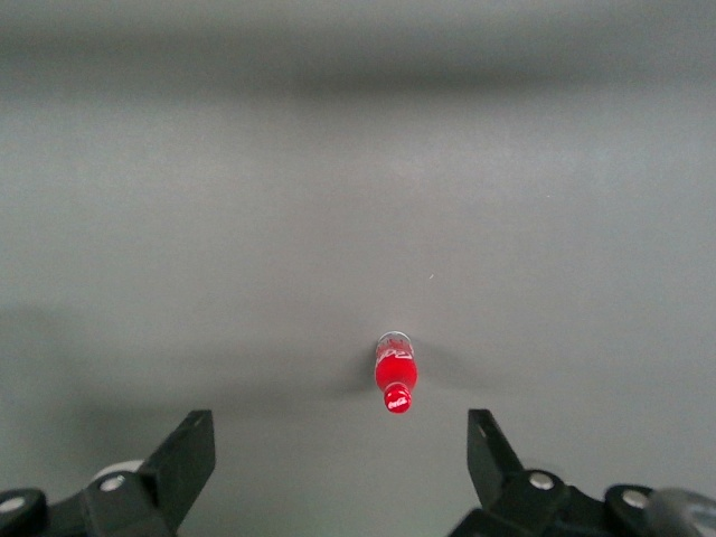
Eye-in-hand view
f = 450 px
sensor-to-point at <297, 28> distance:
0.575 meters.
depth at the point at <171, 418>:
0.670 meters.
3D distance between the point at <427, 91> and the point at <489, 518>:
0.573 meters.
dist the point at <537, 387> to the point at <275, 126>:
0.518 meters.
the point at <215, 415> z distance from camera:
0.659 meters.
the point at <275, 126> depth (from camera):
0.596 meters.
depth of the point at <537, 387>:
0.641 meters.
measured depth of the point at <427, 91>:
0.586 meters.
